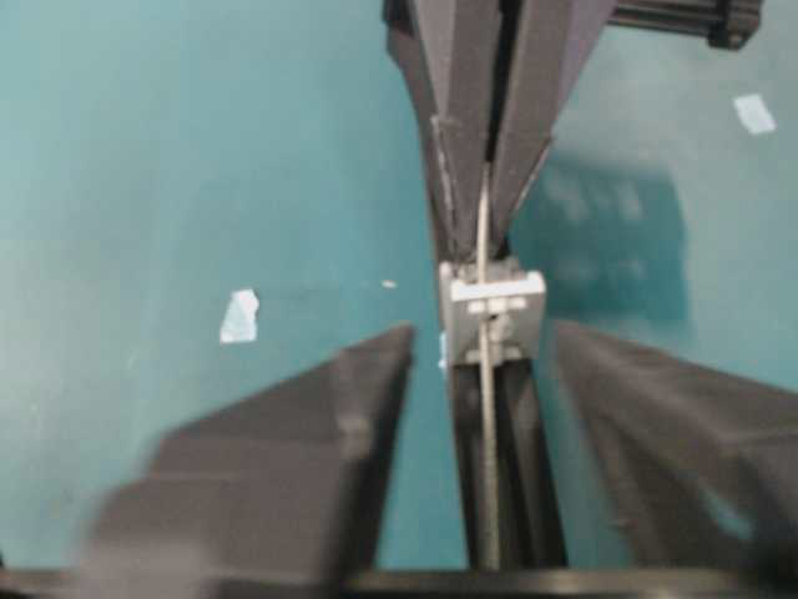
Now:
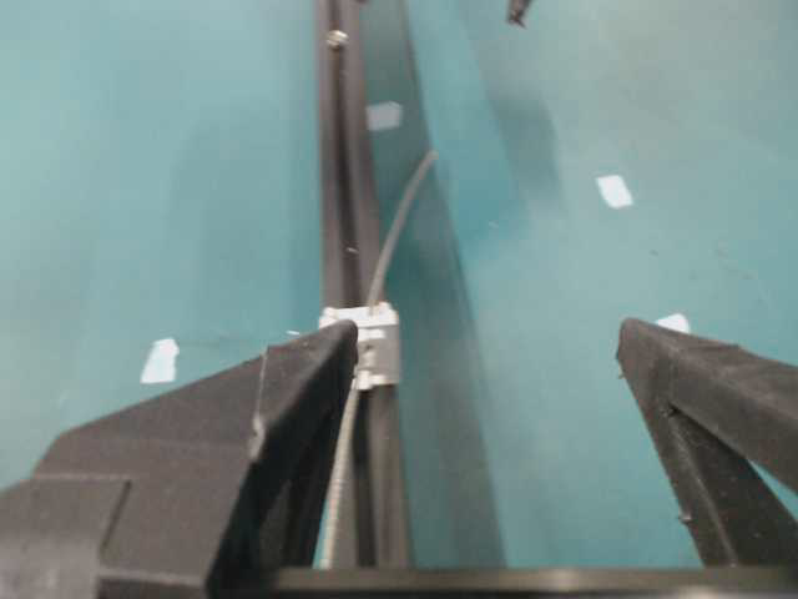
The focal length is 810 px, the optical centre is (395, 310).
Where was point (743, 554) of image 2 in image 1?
on the gripper
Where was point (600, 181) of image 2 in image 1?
[738, 102]
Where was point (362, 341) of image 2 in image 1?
[501, 311]
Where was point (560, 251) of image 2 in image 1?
[696, 187]
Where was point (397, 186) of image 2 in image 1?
hidden
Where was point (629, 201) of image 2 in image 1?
[770, 127]
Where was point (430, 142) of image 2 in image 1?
hidden
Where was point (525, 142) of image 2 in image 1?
[646, 57]
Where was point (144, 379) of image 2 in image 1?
[223, 339]
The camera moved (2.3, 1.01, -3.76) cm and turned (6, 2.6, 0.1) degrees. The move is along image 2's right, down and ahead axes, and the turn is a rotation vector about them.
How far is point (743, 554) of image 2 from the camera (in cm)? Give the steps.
Match in image 1: it moves with the camera, so can't triangulate
Depth by eye ≈ 11.8 cm
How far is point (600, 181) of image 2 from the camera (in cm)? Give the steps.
Match in image 1: (738, 102)
Lens distortion: small
Corrected for the turn = (738, 102) rotated by (-6, -2.6, -0.1) degrees = (689, 193)
Shift in x = 689 − 600 = 89 px
Pixels from centre = 689 − 395 = 294 px
Depth = (focal length × move right − pixels from centre × move ahead) / shift = (810 × 2.3 − 294 × (-3.76)) / 89 = (1863 − (-1105.44)) / 89 = 2968.44 / 89 = 33.4 cm
